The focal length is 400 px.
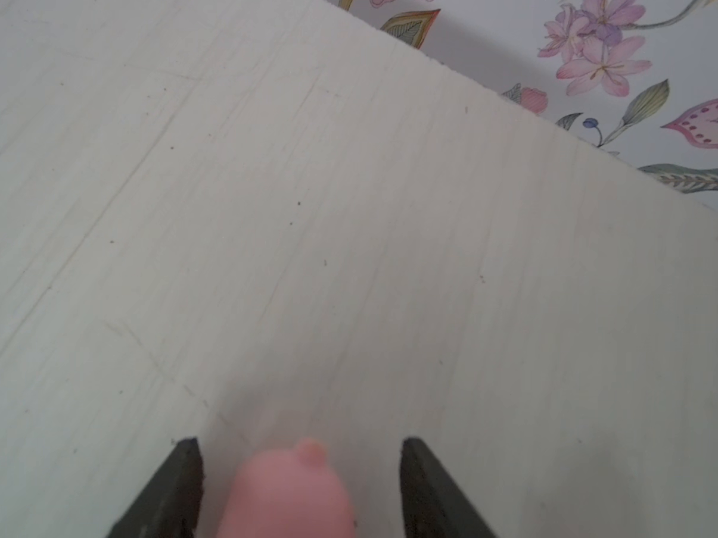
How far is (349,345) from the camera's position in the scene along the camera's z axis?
0.392 feet

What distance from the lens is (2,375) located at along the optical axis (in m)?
0.089

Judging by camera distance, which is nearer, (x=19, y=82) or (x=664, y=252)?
(x=19, y=82)

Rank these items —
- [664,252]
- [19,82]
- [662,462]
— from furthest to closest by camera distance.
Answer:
[664,252] > [662,462] > [19,82]

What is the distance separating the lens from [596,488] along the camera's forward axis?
132 millimetres

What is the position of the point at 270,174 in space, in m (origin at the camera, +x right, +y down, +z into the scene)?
(-0.030, -0.029, 0.126)

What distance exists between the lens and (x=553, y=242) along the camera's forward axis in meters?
0.153

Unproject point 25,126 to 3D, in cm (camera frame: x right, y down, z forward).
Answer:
(-10.2, -4.1, 10.5)

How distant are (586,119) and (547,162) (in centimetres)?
30.1

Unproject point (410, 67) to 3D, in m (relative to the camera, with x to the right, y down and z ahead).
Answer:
(0.019, -0.075, 0.157)

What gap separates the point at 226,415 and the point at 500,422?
79mm

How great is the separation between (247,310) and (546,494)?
3.79 inches

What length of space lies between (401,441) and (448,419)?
1.6 cm

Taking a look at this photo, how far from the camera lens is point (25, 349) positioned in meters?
0.092

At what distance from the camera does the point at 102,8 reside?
0.123 metres

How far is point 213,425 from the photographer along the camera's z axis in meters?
0.102

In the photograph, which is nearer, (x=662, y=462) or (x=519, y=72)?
(x=662, y=462)

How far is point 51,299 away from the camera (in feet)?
0.317

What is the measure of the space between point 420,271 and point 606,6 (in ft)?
1.018

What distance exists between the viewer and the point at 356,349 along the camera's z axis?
120 millimetres

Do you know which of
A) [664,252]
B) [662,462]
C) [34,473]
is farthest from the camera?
[664,252]

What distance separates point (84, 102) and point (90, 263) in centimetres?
5.1

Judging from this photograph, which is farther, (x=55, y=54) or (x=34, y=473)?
(x=55, y=54)
